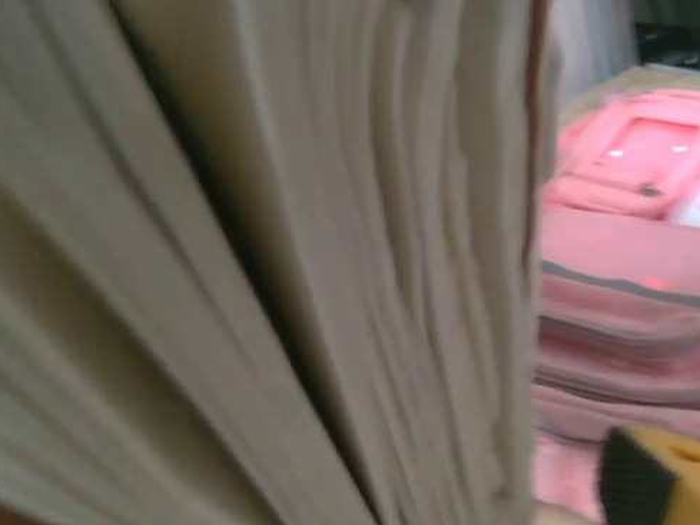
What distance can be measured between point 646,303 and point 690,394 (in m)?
0.062

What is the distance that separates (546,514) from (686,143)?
1.178 feet

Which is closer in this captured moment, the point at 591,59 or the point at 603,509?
the point at 603,509

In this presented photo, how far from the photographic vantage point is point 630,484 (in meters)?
0.081

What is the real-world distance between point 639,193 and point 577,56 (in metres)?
0.457

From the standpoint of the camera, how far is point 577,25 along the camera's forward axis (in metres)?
0.821

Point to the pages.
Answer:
(282, 266)

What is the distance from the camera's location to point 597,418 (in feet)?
1.041

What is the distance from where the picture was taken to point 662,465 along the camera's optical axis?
0.073 m

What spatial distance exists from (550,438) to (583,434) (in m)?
0.019

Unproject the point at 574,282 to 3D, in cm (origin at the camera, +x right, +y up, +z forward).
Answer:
(16.0, -1.4, 39.3)

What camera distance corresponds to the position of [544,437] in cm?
32.7

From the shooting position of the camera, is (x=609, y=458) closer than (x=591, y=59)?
Yes

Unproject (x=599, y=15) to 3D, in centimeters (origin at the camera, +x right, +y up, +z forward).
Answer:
(37.4, 37.1, 81.3)

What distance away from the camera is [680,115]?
524mm

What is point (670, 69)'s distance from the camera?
0.780m

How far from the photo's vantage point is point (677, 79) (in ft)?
2.431
